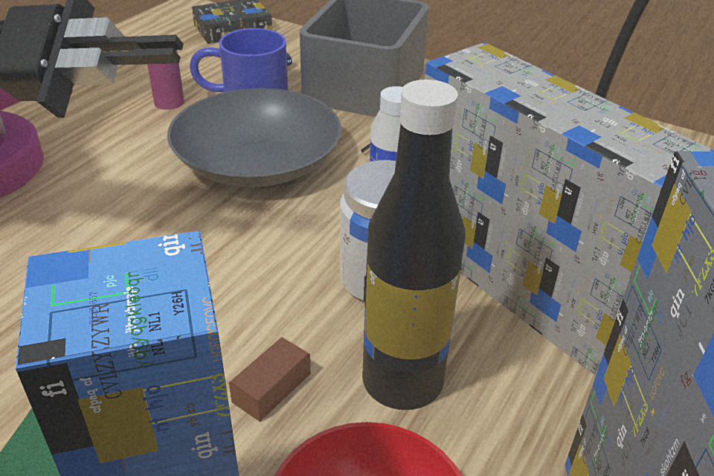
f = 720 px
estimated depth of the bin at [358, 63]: 79.1 cm.
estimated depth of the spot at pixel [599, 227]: 47.3 cm.
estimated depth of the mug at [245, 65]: 77.7 cm.
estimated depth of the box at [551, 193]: 49.6 cm.
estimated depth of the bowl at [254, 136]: 77.8 cm.
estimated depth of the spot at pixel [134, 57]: 46.1 cm.
